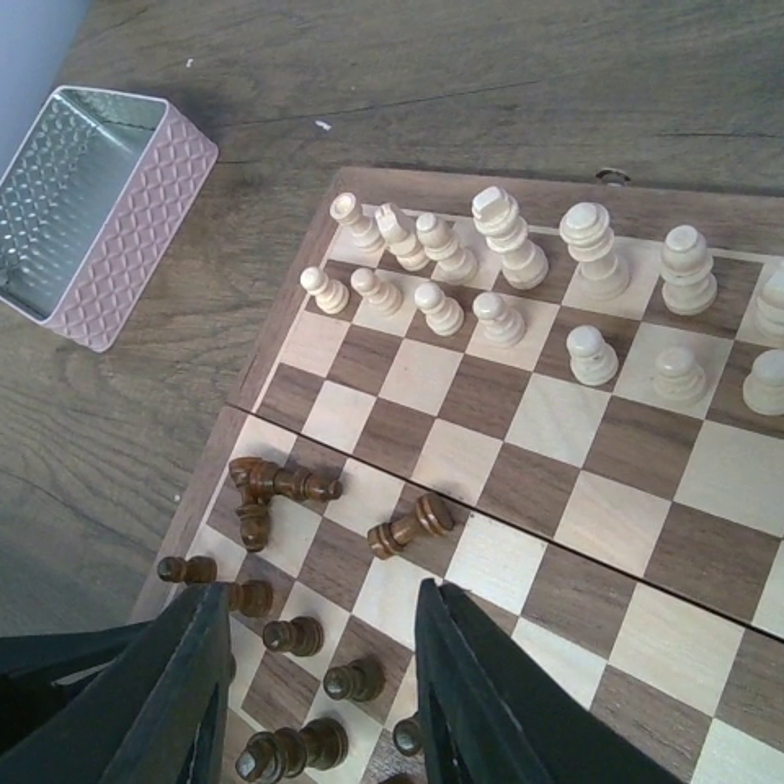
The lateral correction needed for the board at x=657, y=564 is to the right.
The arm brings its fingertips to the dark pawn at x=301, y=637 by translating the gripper 1cm left, 13cm down and 12cm forward.
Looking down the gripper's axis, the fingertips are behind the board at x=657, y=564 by 9cm.
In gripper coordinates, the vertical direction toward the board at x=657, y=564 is down.
